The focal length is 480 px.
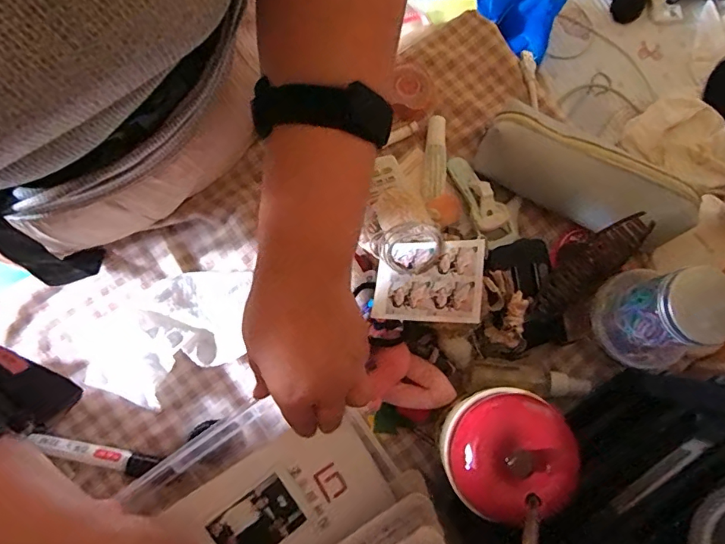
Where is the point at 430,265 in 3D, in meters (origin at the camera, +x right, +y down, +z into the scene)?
(0.054, -0.005, 0.368)

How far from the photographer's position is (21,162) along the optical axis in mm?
252

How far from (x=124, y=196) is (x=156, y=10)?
0.173 m

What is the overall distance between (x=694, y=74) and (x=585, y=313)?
28.32 inches

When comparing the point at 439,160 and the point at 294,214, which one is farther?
the point at 439,160

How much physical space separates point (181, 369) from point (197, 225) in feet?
0.436

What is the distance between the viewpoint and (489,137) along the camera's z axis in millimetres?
433

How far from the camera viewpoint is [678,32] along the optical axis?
2.845ft

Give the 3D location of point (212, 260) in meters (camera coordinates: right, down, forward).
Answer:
(-0.137, -0.011, 0.455)

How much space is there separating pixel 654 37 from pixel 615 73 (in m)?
0.132

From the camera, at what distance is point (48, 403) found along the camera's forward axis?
1.070 ft

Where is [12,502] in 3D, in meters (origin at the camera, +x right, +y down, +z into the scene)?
(-0.192, 0.127, 0.281)

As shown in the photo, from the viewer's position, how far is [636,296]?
35.9 cm

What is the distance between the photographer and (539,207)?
0.456 m

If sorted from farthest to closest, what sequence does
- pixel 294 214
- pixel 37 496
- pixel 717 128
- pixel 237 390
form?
pixel 717 128 → pixel 237 390 → pixel 37 496 → pixel 294 214

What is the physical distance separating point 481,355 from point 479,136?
227 millimetres

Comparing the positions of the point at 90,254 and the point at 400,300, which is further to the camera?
the point at 90,254

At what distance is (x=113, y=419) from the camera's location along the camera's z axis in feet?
1.415

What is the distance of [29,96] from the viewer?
19.4cm

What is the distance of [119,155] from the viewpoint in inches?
11.83

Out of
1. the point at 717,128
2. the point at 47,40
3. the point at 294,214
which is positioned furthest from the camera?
the point at 717,128

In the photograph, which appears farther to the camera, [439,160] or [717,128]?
[717,128]

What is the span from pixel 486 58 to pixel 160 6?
38.5 cm
